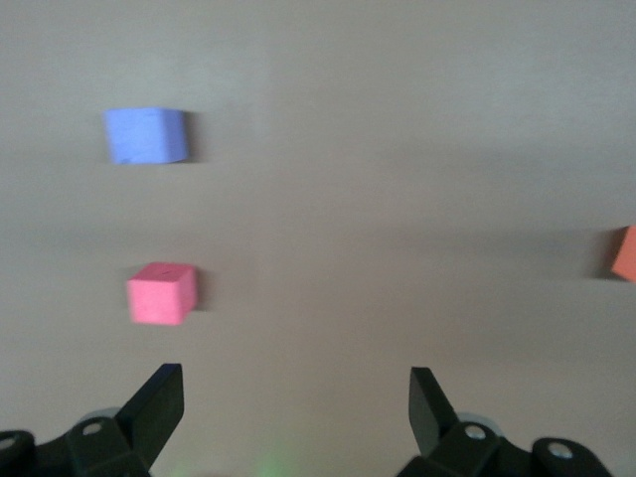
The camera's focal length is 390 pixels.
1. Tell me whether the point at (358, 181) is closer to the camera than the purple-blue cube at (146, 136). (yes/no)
No
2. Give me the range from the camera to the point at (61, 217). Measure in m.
I'd say 0.512 m.
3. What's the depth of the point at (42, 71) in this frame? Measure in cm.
That's 45.6 cm.
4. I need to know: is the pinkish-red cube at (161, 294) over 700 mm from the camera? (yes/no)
No
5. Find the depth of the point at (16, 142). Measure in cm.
It's about 48.3 cm away.
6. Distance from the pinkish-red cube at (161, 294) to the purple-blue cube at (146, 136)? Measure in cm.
About 19.0 cm apart.
